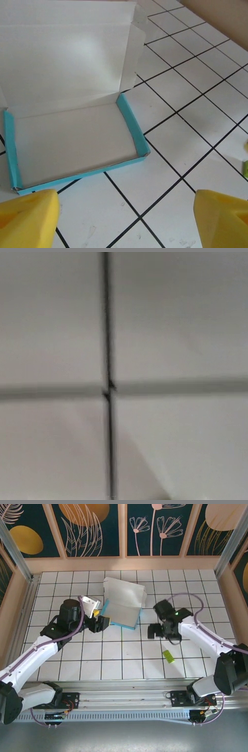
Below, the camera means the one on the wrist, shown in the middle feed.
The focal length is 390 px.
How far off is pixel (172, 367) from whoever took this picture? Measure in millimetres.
It's 185 mm away.
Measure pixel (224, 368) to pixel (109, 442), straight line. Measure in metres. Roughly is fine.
0.06 m or so.
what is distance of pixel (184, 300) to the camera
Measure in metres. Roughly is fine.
Its depth is about 0.18 m.
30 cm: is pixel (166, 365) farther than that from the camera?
No.
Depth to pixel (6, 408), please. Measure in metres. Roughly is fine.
That's 0.18 m.
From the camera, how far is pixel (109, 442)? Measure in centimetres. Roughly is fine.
19 cm from the camera.
